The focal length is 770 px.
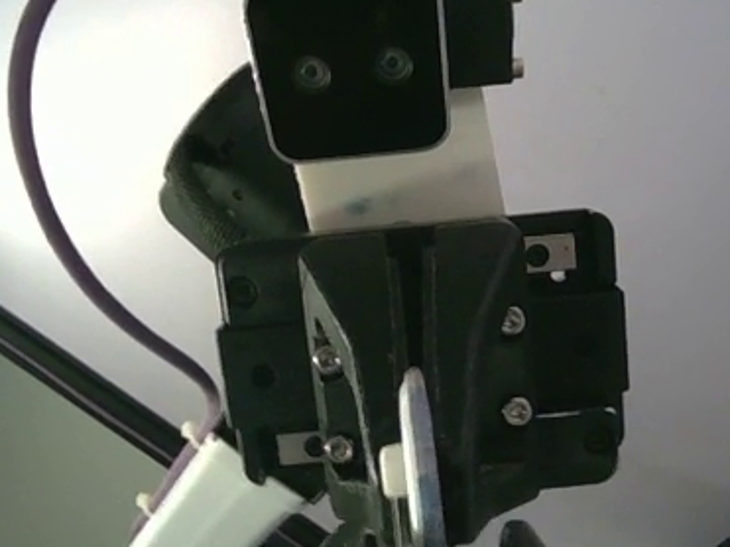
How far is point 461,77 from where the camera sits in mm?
180

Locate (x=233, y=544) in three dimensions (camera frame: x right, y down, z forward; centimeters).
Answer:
(-6.8, 14.2, 40.6)

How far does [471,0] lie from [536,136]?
0.479 metres

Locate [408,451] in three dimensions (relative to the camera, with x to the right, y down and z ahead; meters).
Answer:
(0.006, 0.023, 0.098)

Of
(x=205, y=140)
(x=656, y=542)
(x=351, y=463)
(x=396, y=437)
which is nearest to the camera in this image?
(x=396, y=437)

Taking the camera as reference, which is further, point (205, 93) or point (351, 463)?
point (205, 93)

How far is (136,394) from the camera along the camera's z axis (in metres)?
0.841

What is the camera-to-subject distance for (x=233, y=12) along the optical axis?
0.650m

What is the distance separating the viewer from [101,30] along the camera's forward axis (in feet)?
2.258

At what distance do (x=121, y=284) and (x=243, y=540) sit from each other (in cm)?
43.9

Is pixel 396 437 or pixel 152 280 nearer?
pixel 396 437

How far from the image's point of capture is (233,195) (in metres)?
0.260

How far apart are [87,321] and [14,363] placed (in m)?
0.093

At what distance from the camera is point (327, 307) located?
15.2 centimetres

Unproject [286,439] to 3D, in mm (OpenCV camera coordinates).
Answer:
(-20, 43, 200)

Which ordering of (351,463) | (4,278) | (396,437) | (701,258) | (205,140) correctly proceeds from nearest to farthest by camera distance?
(396,437), (351,463), (205,140), (701,258), (4,278)

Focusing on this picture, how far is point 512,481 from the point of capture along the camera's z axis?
15.8 cm

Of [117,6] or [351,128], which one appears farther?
[117,6]

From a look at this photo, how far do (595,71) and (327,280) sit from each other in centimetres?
50.8

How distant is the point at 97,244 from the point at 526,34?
0.453 metres

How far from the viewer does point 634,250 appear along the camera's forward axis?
2.116 feet

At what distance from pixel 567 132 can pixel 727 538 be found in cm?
43.1

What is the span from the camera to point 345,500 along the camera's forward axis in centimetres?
16.6
